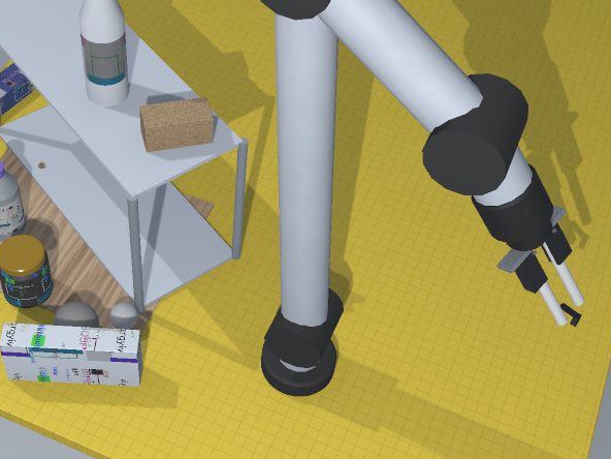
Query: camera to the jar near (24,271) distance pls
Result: Around 4.6 feet
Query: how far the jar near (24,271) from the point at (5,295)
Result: Around 0.3 feet
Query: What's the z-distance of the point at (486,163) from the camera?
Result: Around 3.1 feet
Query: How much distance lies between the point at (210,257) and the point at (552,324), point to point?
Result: Around 1.8 feet
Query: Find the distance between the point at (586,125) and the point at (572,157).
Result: Around 0.3 feet
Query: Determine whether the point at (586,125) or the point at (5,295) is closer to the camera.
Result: The point at (5,295)
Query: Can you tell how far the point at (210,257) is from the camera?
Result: Around 5.1 feet
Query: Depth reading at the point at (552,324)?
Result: Around 5.1 feet
